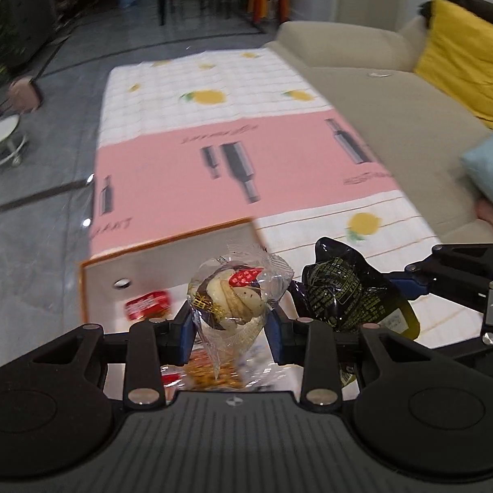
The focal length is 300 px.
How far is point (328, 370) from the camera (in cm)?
7.0
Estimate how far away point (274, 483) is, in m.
0.038
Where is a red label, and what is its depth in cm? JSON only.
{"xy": [242, 277], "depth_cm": 12.6}
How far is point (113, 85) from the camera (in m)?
0.802
